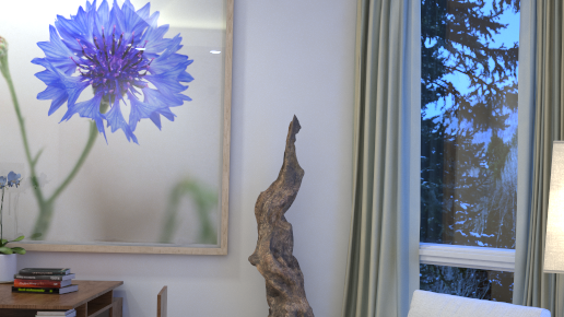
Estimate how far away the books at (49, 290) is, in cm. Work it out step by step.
Edge pixels: (12, 291), (78, 289)
Real span: about 27.4 cm
Span in pixels = sqrt((78 - 12)^2 + (291 - 289)^2) = 66 px
Focal length: about 970 px
Depth = focal length * real span / span in pixels = 970 * 27.4 / 66 = 402.7 cm
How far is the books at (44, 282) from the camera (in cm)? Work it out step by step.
Edge pixels: (13, 283), (72, 280)
Real span: about 24.3 cm
Span in pixels = sqrt((72 - 13)^2 + (283 - 280)^2) = 59 px
Depth = focal length * real span / span in pixels = 970 * 24.3 / 59 = 399.5 cm
